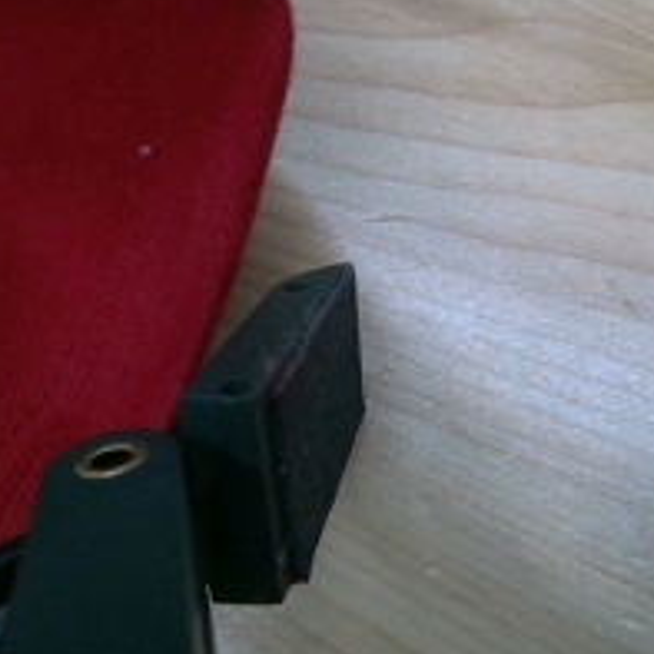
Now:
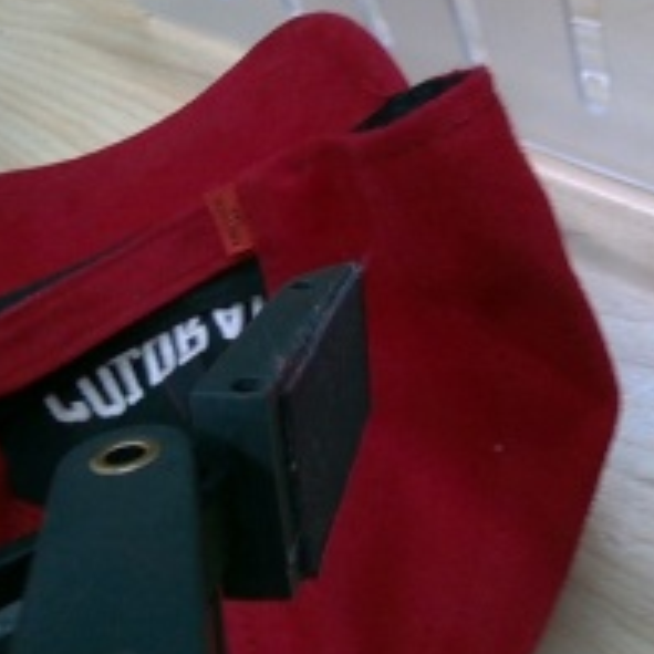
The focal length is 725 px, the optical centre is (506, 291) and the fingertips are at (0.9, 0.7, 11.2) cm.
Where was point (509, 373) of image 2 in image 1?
[168, 55]
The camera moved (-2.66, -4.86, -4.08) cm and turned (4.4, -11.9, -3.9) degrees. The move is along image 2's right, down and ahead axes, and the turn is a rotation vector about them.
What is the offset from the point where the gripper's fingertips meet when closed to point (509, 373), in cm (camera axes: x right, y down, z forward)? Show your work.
Same point in image 1: (168, 55)
Lens distortion: small
Without the rotation = (168, 55) rotated by (-4.4, 11.9, 3.9) degrees = (356, 113)
Disparity in y = 113 − 373 = -260 px
Pixels from centre = 113 − 291 = -178 px
Depth = (focal length × move down − pixels from centre × move ahead) / disparity = (725 × (-4.86) − (-178) × (-4.08)) / (-260) = (-3523.5 − 726.24) / (-260) = -4249.74 / (-260) = 16.3 cm
Right of the camera = (x − centre x) × depth / focal length = (509 − 506) × 16.3 / 725 = 0.1 cm
Down from the camera = (y − centre y) × depth / focal length = (373 − 291) × 16.3 / 725 = 1.8 cm
From the fingertips = (right, down, depth) − fingertips = (0.1, 1.8, 16.3) − (0.9, 0.7, 11.2) = (-0.8, 1.1, 5.1) cm
Between the fingers? no
